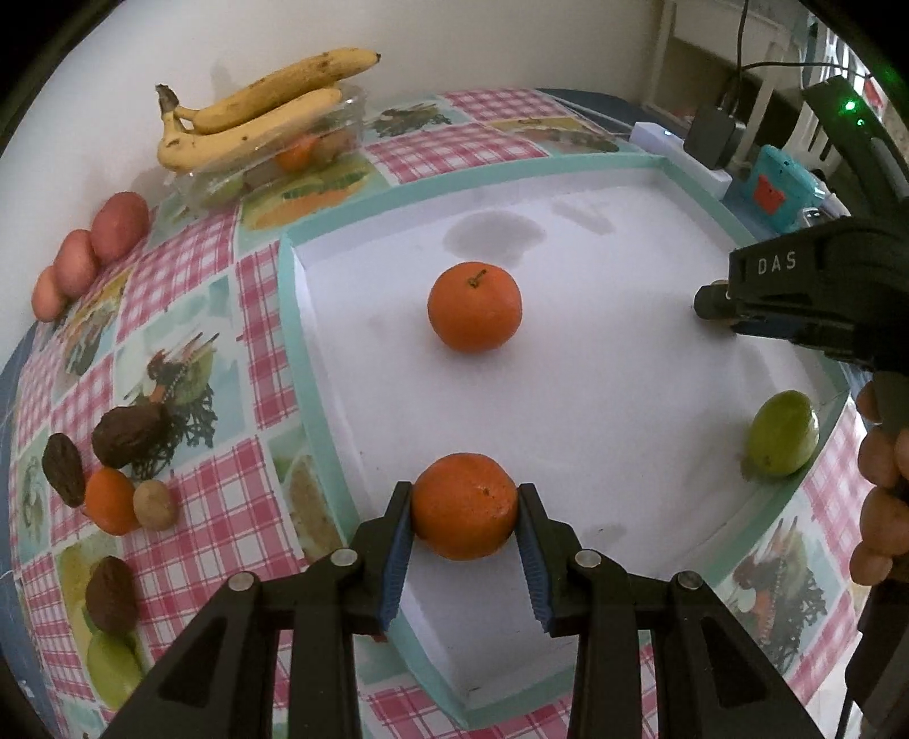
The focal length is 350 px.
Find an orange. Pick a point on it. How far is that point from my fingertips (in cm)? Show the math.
Where the fingertips would meet: at (460, 491), depth ≈ 13.1 cm
Orange: at (465, 498), depth ≈ 9.9 cm
Forward = object depth − fingertip depth = 9.9 − 13.1 = -3.2 cm
Right of the fingertips ≈ 0.2 cm
Down from the fingertips ≈ -0.6 cm
Straight-line distance = √(forward² + right² + down²) = √((-3.2)² + 0.2² + (-0.6)²) = 3.3 cm
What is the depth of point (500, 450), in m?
0.14
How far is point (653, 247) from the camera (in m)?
0.18
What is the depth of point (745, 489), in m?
0.13
